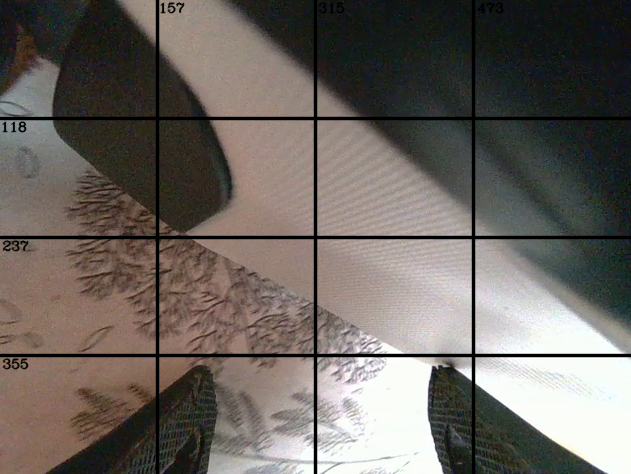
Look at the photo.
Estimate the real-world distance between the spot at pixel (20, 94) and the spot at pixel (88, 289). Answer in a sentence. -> The distance of the spot at pixel (20, 94) from the spot at pixel (88, 289) is about 2 in.
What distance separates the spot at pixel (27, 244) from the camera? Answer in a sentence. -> The distance from the camera to the spot at pixel (27, 244) is 3 in.
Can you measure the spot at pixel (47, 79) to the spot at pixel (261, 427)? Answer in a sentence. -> The spot at pixel (47, 79) and the spot at pixel (261, 427) are 4 in apart.
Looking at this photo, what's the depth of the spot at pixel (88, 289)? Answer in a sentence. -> The spot at pixel (88, 289) lies at roughly 3 in from the camera.
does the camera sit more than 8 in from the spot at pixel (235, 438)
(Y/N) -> N.
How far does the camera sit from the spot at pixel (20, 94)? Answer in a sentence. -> The range from the camera to the spot at pixel (20, 94) is 3 in.
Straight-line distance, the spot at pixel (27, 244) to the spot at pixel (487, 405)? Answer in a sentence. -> The spot at pixel (27, 244) and the spot at pixel (487, 405) are 4 in apart.
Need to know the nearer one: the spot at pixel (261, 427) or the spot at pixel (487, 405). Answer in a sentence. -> Comparing how far the spot at pixel (261, 427) and the spot at pixel (487, 405) are from the camera, the nearer is the spot at pixel (487, 405).
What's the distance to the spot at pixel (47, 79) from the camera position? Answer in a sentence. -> By my estimate, the spot at pixel (47, 79) is 3 in from the camera.
